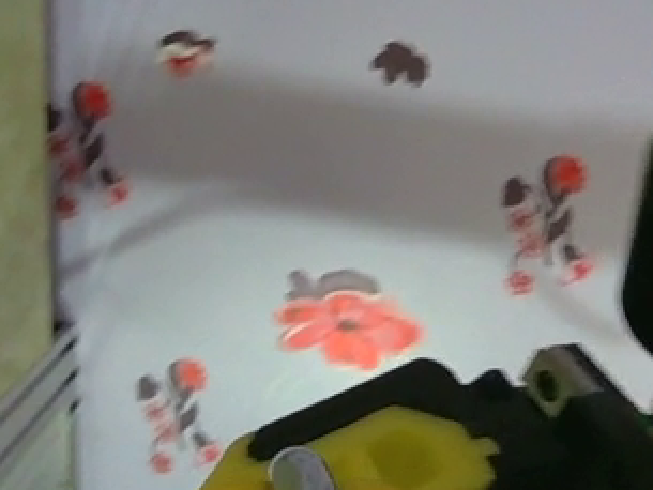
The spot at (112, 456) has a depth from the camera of 75.9 cm.
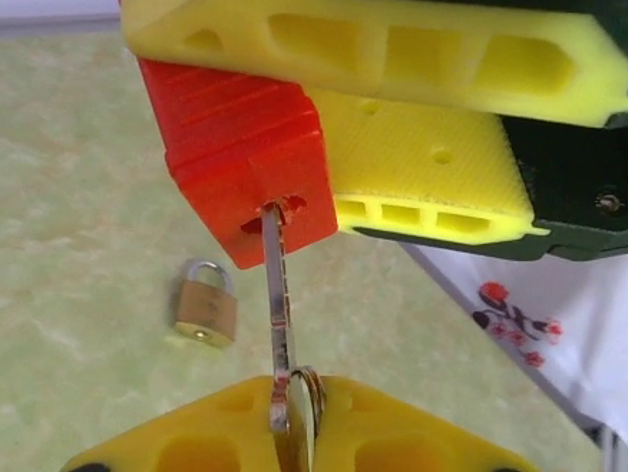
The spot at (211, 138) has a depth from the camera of 7.2 cm.
